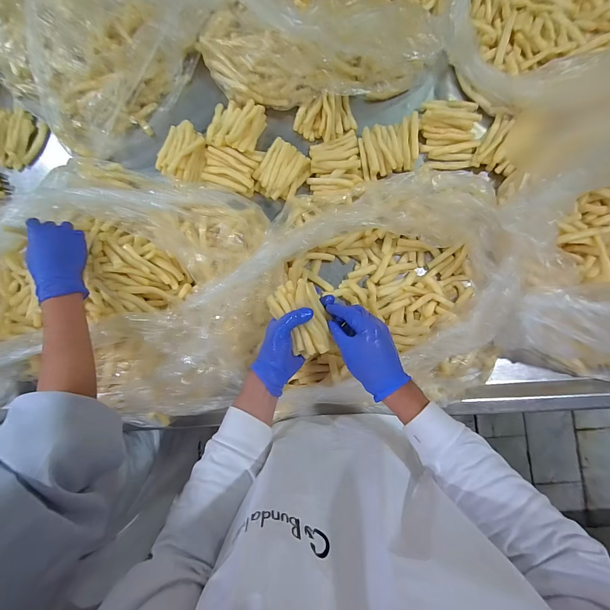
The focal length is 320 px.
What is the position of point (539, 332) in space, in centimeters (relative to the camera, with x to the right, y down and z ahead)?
(37.6, 4.4, 50.6)

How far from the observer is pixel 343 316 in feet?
1.501

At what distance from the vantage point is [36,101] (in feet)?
2.117

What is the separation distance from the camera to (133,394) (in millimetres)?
496

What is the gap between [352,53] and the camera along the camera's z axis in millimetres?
585

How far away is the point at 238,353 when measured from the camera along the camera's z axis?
556 millimetres

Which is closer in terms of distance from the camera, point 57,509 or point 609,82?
point 57,509

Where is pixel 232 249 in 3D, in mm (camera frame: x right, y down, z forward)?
(-132, -102, 577)

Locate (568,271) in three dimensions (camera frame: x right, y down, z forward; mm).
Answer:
(424, -54, 508)

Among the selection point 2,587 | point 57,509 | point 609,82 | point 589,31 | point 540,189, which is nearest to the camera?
point 2,587

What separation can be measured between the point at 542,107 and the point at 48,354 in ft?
2.965

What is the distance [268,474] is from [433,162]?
25.01 inches

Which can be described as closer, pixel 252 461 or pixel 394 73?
pixel 252 461

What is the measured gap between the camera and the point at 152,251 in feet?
1.914

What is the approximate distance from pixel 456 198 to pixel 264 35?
0.483 meters

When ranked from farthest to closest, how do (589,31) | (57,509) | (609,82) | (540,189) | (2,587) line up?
(589,31) → (609,82) → (540,189) → (57,509) → (2,587)

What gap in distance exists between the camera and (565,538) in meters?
0.307

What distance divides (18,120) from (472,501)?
1054 millimetres

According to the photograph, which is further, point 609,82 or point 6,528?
point 609,82

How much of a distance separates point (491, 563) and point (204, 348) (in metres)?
0.455

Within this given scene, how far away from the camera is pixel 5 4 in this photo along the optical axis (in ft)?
2.082

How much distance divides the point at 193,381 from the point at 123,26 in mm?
697

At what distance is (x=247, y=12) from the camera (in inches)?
25.02
